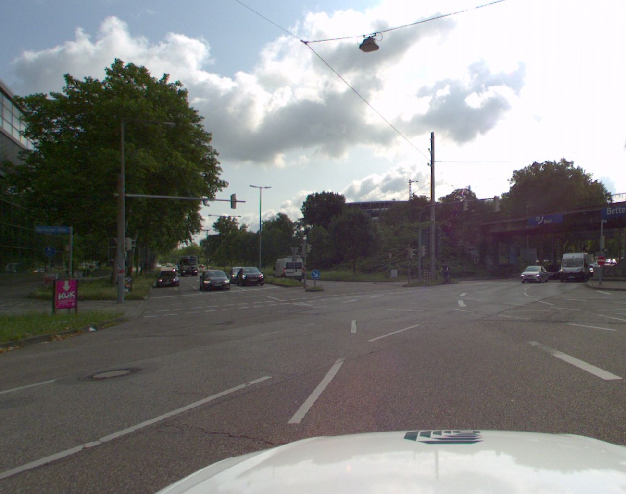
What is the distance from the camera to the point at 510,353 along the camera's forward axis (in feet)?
25.4

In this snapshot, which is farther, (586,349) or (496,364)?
(586,349)

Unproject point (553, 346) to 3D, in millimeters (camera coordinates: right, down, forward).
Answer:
(4608, 1916, 8145)

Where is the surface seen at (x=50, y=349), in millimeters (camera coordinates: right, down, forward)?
(-6238, 2543, 13814)

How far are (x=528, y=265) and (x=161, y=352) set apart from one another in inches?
2702

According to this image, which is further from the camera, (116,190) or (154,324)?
(116,190)

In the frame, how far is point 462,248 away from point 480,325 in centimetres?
4650

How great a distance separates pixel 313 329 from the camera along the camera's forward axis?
14713 mm

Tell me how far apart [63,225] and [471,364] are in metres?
32.9

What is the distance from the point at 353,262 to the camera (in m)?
59.6

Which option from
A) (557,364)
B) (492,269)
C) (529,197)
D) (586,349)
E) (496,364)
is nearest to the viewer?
(557,364)

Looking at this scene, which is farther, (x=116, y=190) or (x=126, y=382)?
(x=116, y=190)

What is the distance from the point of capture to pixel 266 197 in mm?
55843

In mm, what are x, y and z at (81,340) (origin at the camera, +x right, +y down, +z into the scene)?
(-6134, 2600, 15182)

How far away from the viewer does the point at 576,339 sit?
8.84m

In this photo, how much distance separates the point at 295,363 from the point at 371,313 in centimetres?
1105

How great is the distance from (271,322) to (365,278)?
138 ft

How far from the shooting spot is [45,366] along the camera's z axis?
11.8 metres

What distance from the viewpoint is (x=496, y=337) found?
993 cm

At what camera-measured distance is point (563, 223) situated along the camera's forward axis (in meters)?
41.9

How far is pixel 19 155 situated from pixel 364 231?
1312 inches

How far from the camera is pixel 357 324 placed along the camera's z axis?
15.6 metres

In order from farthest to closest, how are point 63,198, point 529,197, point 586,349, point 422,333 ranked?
point 529,197
point 63,198
point 422,333
point 586,349
